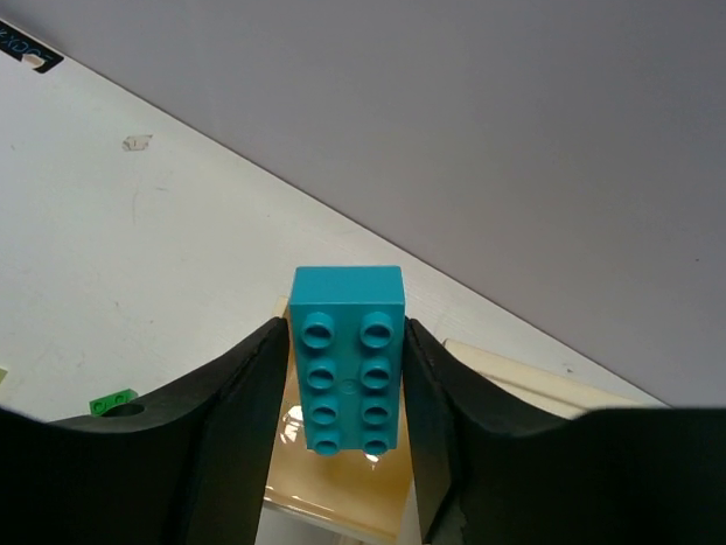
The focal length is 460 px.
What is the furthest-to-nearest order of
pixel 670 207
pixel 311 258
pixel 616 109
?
pixel 311 258 → pixel 670 207 → pixel 616 109

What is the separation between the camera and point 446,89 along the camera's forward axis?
29.8cm

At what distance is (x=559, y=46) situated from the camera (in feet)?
0.79

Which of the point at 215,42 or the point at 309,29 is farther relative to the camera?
the point at 215,42

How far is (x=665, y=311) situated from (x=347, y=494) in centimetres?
30.0

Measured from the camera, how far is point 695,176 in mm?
253

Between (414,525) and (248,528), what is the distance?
0.07 m

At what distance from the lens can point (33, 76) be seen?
0.52 meters

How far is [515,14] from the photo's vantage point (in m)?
0.24

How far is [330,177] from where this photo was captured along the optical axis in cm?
44.5

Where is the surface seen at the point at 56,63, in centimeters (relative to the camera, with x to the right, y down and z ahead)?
(-35.8, -24.4, 53.2)

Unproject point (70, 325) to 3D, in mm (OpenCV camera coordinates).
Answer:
(-259, 47, 401)

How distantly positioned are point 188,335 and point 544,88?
1.113 feet

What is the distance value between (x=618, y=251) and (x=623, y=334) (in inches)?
4.06

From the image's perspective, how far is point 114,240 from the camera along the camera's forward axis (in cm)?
44.0

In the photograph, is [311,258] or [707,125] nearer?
[707,125]

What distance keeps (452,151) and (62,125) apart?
16.87 inches

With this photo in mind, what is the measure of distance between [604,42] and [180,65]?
37.1 cm

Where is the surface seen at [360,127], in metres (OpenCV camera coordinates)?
(-0.002, -0.116, 0.370)

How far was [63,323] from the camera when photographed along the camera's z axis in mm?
400

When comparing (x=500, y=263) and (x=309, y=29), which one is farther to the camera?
(x=500, y=263)

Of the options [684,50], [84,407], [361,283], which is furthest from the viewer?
[84,407]

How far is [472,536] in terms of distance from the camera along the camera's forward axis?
6.8 cm
